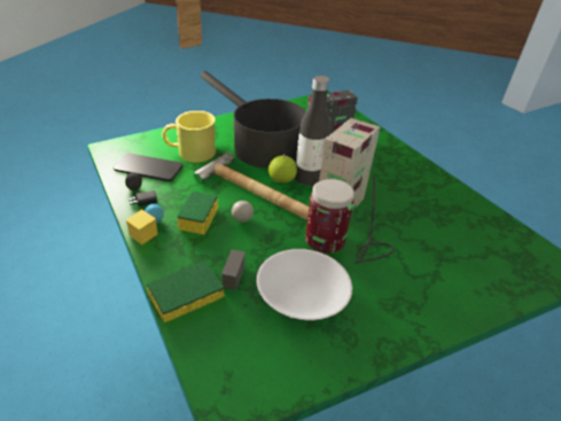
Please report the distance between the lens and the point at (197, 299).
About 725 millimeters
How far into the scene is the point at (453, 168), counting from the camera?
About 2369 millimeters
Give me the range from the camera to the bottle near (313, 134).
About 948 millimeters
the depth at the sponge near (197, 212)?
About 875 millimeters
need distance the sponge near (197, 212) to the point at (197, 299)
About 208 millimeters
